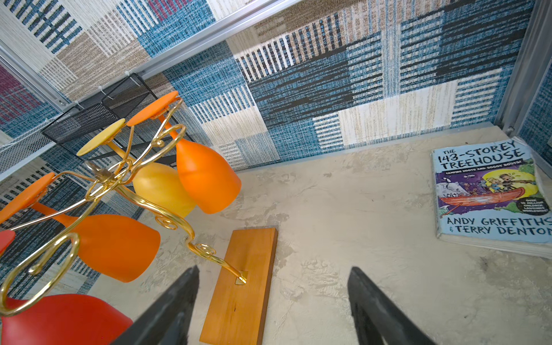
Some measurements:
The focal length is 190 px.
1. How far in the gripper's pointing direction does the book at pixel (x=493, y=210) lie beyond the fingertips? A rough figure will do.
Approx. 19 cm
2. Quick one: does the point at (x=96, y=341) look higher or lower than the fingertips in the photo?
Lower
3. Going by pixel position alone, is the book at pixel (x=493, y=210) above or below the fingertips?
Above
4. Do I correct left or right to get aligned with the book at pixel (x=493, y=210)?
Right
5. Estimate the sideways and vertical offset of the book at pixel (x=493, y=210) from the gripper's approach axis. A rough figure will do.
35 cm right and 10 cm down
